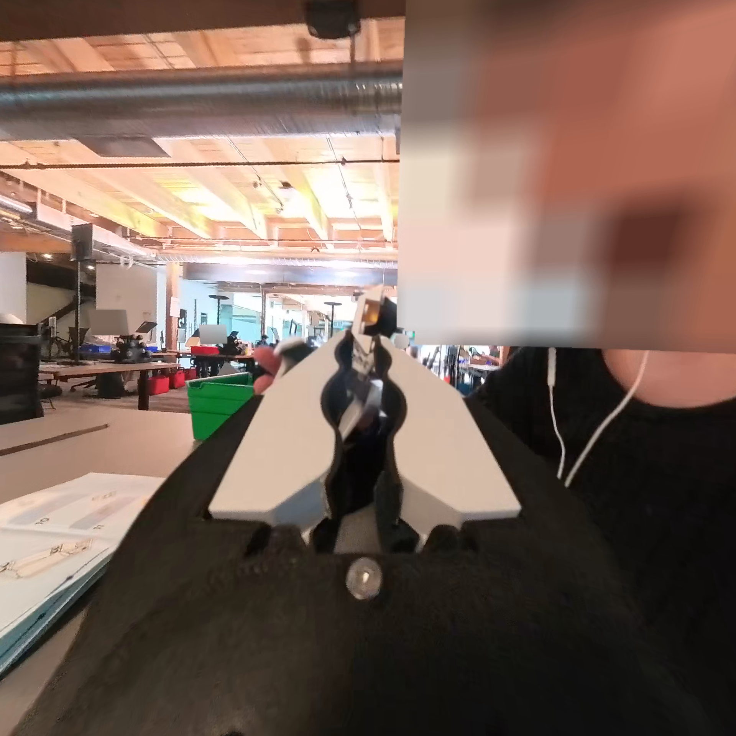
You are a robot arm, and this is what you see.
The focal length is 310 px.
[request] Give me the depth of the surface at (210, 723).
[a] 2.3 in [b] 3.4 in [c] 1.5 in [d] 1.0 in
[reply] [c]
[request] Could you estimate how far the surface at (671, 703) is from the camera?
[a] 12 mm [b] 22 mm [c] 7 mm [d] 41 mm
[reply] [d]
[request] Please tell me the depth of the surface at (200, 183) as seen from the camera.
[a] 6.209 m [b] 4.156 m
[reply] [b]
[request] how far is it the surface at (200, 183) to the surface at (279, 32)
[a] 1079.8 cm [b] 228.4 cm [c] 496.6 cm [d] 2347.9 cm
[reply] [b]
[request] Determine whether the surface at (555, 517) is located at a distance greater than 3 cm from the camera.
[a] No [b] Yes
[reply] [b]
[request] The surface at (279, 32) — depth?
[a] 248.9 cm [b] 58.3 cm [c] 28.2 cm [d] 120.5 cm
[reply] [a]
